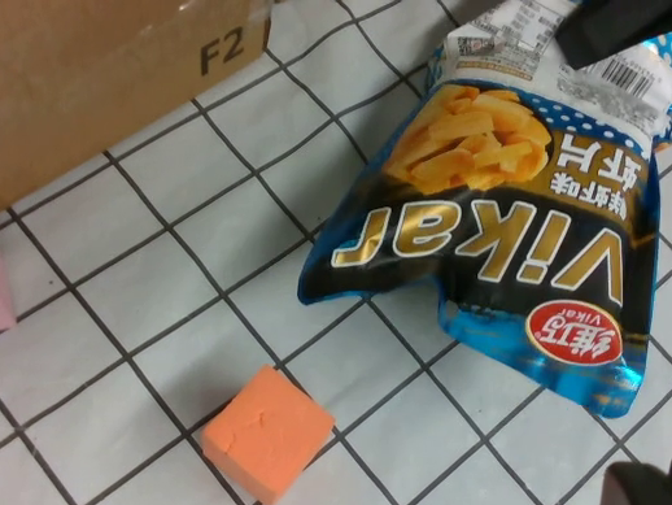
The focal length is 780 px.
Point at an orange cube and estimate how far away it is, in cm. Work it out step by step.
Pixel: (273, 429)
Edge pixels: (230, 477), (301, 392)
Size in the image = √((301 - 230)² + (477 - 392)²) = 111 px
Physical size ≈ 4.2 cm
Distance from the camera = focal length × physical size / size in the image = 780 × 4.2 / 111 = 29.5 cm
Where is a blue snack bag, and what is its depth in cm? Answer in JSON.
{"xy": [511, 194], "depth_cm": 31.5}
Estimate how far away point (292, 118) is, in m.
0.370
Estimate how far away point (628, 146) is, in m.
0.336
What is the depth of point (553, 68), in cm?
34.8
